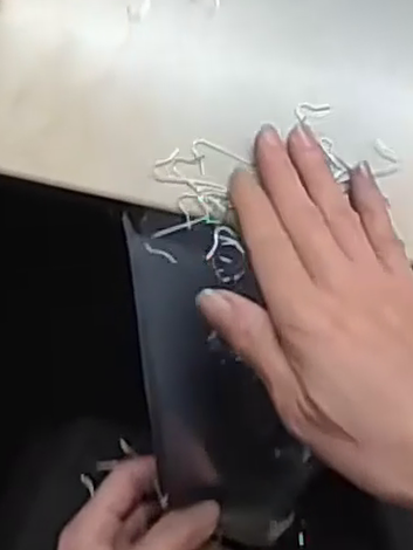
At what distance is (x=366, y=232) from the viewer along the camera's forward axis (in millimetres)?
336

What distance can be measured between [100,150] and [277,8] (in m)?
0.115

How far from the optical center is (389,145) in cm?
35.8

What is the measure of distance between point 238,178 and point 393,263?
3.04 inches

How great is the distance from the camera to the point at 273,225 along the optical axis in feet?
1.072

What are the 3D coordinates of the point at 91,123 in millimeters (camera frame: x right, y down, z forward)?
(-54, -72, 351)

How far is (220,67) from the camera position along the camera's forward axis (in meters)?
0.358

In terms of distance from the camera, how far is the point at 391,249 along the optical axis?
1.101ft

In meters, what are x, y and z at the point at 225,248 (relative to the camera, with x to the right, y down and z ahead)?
(0.008, -0.013, 0.347)

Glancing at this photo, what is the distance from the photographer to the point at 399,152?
0.359m

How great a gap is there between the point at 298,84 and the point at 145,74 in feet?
0.247

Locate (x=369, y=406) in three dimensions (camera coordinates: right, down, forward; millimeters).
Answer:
(57, 44, 279)

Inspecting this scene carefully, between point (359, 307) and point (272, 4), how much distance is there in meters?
0.163

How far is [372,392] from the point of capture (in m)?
0.279

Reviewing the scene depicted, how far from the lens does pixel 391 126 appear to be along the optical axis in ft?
1.178

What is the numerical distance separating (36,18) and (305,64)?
5.35 inches

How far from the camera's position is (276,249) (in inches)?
12.60

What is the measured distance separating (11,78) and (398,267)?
0.198m
